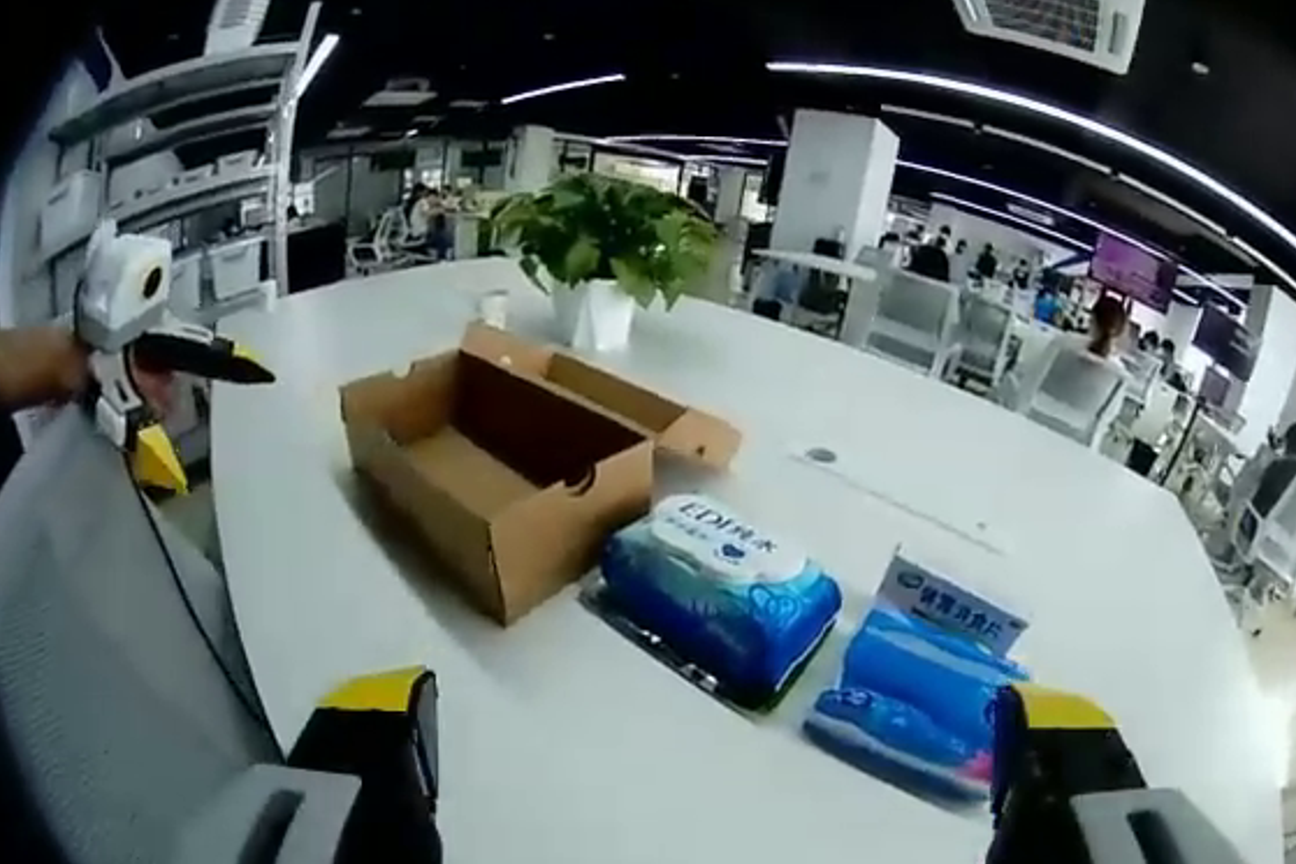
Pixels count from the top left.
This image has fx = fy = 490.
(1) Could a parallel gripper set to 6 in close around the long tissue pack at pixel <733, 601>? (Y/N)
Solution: Y.
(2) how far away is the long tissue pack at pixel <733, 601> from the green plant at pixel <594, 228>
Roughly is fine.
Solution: 25 in.
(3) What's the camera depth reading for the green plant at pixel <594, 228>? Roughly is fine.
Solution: 27 in.
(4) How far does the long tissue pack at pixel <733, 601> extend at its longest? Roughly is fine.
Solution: 6 in.
